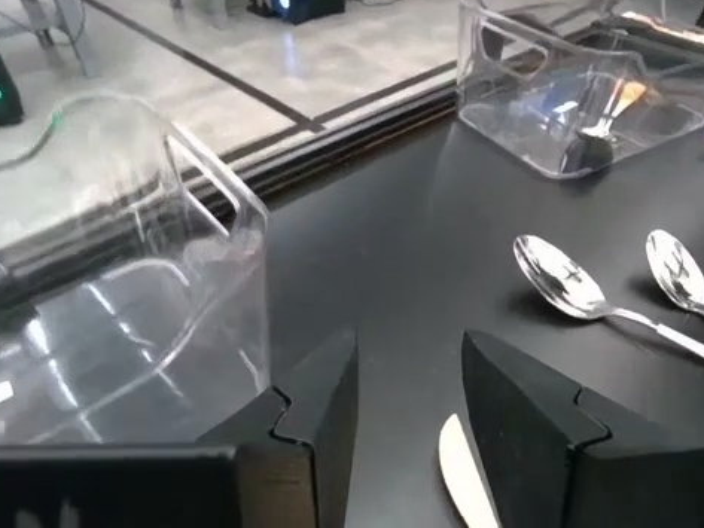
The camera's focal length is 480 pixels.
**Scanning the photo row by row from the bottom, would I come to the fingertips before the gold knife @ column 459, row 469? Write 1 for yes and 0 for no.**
0.

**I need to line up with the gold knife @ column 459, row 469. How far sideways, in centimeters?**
Probably 3.0 centimeters right.

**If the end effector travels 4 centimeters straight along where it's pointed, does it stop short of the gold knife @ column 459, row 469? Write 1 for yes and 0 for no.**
1

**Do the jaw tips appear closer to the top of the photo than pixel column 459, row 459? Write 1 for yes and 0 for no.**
1.

